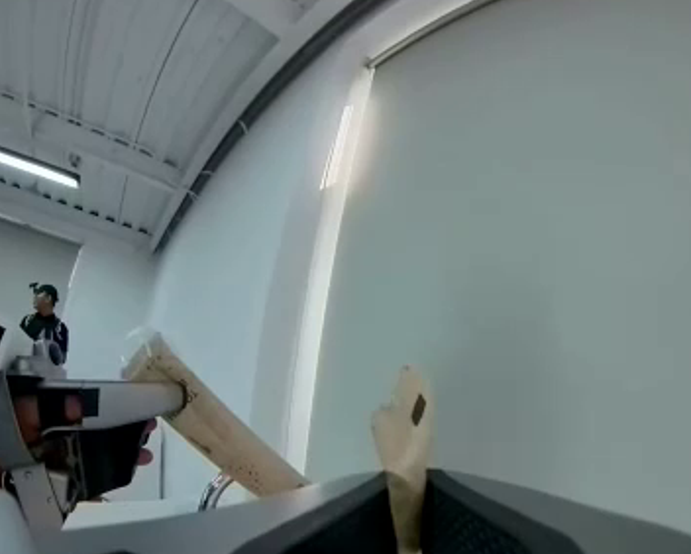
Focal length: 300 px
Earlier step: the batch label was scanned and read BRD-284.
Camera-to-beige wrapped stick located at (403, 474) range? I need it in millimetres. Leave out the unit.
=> 86
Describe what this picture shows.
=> A tilted, wide-angle view of a white-walled room shows a beige item between dark gripper jaws, a hand on another device holding a second beige item at left, and a person in a dark cap in the background.
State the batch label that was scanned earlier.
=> BRD-284
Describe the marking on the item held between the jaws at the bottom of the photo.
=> It has a small dark brown patch near its upper end.
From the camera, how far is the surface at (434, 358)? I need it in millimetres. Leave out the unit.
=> 549
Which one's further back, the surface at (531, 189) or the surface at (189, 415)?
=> surface at (531, 189)
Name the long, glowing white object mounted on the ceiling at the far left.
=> A tube light fixture
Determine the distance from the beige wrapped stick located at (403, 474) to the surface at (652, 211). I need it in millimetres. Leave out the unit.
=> 577
